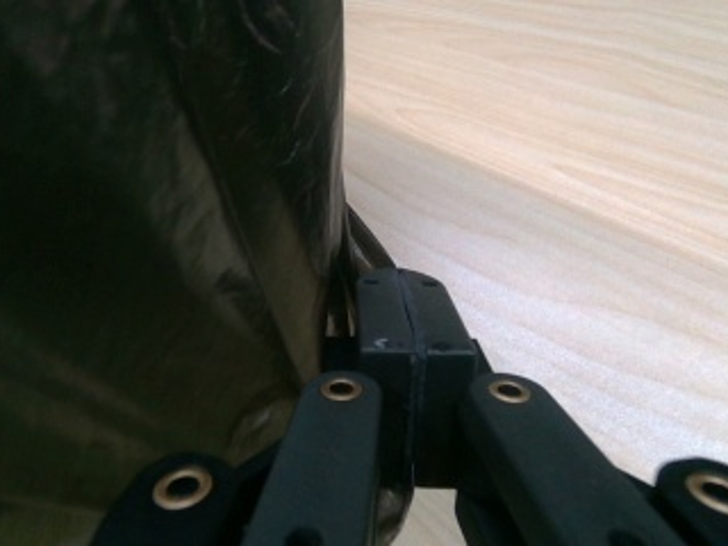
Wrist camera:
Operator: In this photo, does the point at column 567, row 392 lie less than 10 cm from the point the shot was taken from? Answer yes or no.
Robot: no
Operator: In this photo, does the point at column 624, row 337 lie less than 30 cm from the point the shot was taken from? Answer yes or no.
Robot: yes
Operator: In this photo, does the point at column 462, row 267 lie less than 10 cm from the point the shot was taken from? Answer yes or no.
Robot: no
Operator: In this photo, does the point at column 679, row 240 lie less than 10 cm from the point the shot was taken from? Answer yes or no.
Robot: no
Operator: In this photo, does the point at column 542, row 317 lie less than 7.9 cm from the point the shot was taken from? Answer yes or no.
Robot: no
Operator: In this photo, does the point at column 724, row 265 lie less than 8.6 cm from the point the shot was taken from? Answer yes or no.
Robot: no
